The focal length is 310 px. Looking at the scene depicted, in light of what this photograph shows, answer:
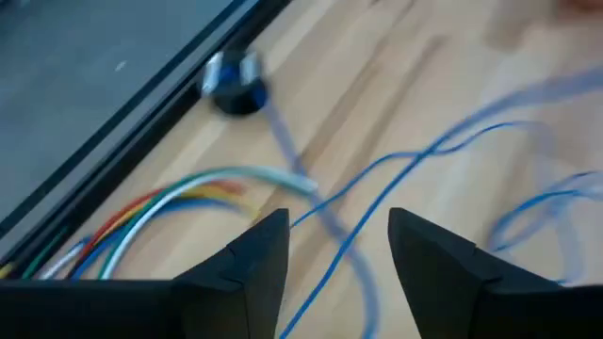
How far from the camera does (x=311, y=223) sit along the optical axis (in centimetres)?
25.5

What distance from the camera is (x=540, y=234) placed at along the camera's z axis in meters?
0.23

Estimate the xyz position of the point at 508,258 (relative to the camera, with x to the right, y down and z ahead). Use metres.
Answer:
(0.151, 0.064, 0.223)

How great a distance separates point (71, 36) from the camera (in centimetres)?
183.8

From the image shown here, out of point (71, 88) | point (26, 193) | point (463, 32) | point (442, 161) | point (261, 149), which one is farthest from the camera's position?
point (71, 88)

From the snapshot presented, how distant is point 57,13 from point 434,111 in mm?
2611

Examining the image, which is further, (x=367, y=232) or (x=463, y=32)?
(x=463, y=32)

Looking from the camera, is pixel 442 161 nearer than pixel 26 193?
Yes

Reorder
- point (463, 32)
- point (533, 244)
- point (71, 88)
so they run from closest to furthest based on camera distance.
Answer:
point (533, 244)
point (463, 32)
point (71, 88)

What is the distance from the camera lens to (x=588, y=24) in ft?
1.03

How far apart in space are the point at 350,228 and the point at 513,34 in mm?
276

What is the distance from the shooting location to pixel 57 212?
0.27 metres

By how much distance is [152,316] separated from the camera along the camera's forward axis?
36mm

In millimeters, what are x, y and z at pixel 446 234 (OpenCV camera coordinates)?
(37, 16, 79)

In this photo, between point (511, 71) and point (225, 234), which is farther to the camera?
point (511, 71)

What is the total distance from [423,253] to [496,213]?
205 millimetres

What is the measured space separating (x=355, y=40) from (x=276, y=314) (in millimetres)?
330

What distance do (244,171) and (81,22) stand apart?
7.563 ft

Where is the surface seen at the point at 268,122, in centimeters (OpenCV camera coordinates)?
(-3.7, -5.0, 31.1)

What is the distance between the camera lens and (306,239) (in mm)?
249

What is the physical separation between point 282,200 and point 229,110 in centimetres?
11.4

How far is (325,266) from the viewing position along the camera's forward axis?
0.24 m

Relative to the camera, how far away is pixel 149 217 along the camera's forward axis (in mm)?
269
